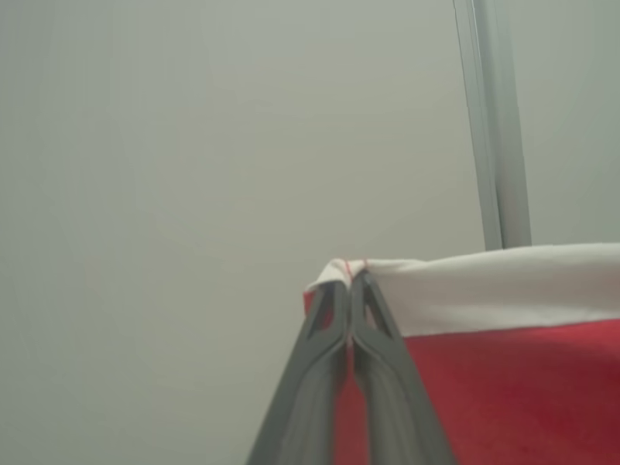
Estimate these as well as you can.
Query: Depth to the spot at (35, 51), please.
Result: Maybe 394mm.
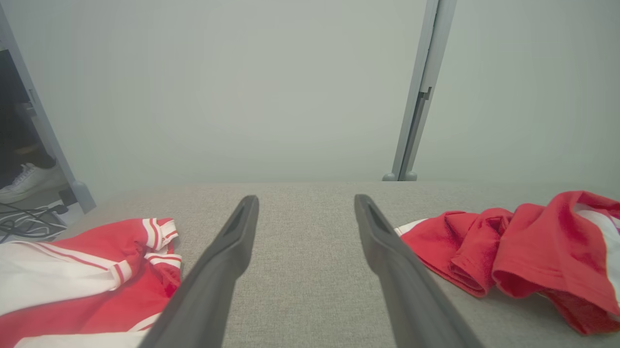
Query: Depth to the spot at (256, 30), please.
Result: Maybe 578mm.
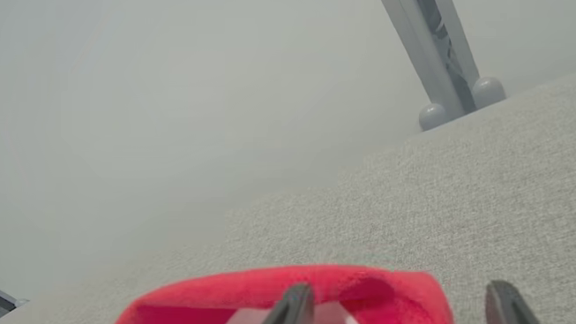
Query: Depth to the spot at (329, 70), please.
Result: Maybe 597mm.
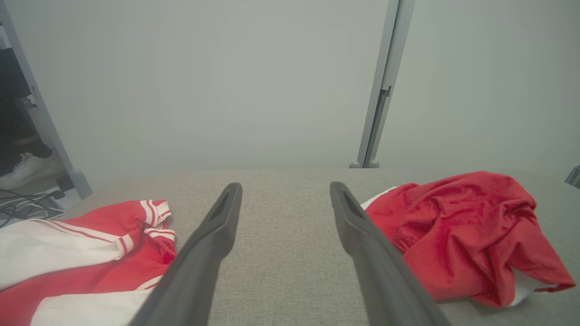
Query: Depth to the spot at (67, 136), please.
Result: Maybe 652mm.
